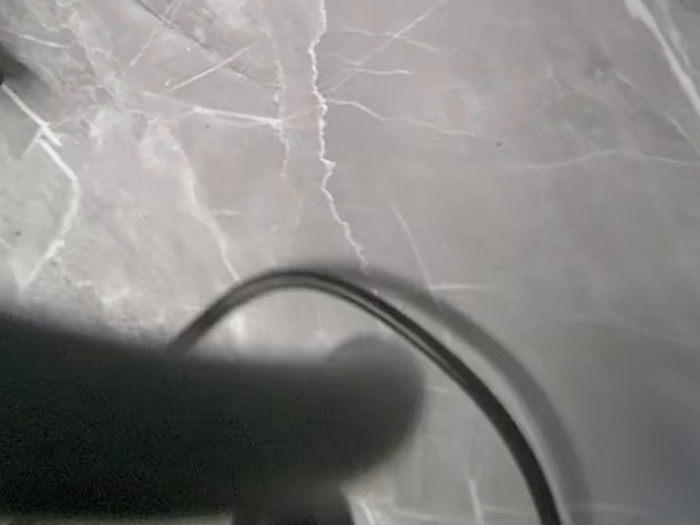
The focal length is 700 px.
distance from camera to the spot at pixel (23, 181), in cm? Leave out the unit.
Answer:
21.5
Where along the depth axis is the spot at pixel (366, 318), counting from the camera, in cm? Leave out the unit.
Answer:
20.8
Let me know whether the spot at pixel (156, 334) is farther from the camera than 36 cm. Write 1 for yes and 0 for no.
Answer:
0
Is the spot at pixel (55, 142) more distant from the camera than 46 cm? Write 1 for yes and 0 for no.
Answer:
0
